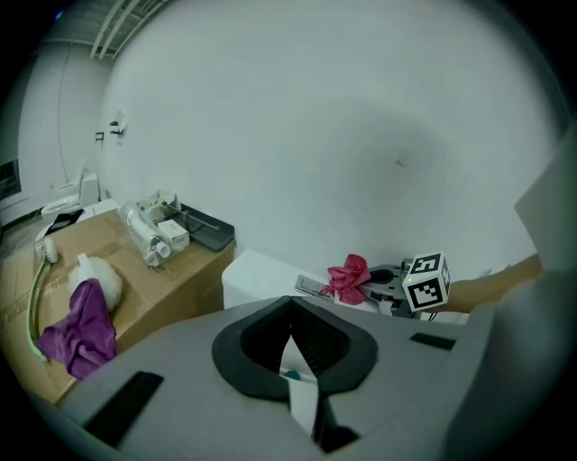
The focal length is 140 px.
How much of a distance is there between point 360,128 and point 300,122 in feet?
0.50

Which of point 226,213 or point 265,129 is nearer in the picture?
point 265,129

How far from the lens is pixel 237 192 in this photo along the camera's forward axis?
0.41m

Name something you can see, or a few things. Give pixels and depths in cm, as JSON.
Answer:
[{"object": "pink cloth", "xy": [349, 277], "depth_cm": 27.3}, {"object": "tank", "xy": [262, 275], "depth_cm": 27.8}]

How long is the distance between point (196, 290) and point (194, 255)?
0.10 metres

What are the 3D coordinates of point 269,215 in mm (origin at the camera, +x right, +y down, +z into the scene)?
(-63, -41, 413)

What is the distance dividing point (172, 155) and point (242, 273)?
59.7 cm

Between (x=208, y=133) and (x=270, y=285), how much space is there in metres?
0.51

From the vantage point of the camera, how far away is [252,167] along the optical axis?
0.38 meters

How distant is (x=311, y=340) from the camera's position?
77 millimetres

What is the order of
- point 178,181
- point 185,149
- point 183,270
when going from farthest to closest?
1. point 178,181
2. point 185,149
3. point 183,270

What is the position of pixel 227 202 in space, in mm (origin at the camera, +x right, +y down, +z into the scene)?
(-211, -91, 435)

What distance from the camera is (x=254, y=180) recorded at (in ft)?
1.27

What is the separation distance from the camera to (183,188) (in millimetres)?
472

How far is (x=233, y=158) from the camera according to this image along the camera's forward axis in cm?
37.9

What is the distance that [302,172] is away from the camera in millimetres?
346

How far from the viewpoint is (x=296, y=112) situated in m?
0.29

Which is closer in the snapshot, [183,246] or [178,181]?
[183,246]
